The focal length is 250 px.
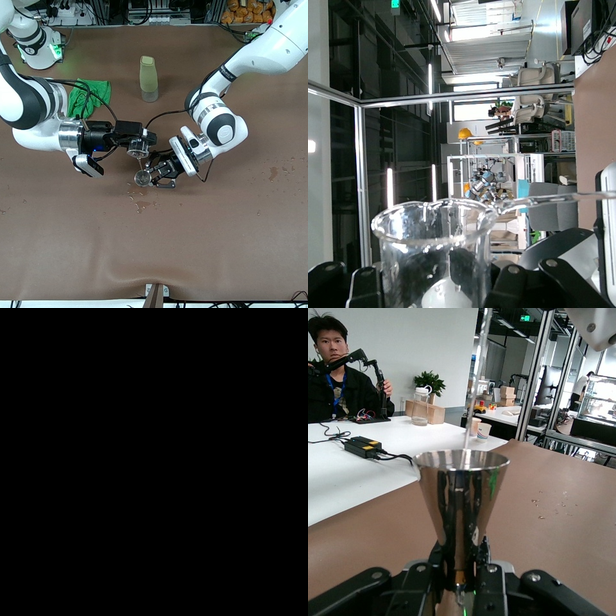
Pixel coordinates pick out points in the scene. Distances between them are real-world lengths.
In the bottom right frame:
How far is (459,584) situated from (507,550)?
0.379m

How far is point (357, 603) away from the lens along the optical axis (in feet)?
0.325

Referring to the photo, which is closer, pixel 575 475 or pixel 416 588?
pixel 416 588

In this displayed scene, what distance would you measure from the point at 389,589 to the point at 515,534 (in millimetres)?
450

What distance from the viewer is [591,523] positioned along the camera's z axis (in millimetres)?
609

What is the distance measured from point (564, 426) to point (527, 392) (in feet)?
3.187

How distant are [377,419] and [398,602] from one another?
52.19 inches

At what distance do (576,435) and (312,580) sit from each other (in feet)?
5.712

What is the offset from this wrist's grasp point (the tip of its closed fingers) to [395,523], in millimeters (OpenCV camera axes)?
(-133, 60, 342)

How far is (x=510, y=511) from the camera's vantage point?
0.614m

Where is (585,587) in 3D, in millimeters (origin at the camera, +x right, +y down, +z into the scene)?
(209, 215, 405)

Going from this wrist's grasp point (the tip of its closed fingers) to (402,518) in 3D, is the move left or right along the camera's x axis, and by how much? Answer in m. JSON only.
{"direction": "left", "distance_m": 0.125}

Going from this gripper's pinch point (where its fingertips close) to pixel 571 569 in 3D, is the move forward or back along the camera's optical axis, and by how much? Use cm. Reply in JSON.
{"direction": "forward", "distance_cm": 27.9}

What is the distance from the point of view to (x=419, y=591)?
0.313ft

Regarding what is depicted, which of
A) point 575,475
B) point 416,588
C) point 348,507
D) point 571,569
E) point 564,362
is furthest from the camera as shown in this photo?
point 564,362

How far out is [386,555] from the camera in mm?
421

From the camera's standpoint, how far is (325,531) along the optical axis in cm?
45.7

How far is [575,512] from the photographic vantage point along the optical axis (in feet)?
2.144

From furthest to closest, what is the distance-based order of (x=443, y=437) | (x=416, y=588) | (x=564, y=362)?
(x=564, y=362) → (x=443, y=437) → (x=416, y=588)

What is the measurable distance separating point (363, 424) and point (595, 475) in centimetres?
105.8

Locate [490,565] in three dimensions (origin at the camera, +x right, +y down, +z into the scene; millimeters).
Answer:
(14, 51, 120)

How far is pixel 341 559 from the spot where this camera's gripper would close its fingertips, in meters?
0.316

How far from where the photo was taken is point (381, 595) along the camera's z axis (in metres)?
0.108

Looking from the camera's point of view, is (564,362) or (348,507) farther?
(564,362)

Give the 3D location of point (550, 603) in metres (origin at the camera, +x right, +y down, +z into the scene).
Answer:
(0.034, 0.054, 0.091)

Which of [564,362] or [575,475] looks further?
[564,362]

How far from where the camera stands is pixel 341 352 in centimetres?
127.0
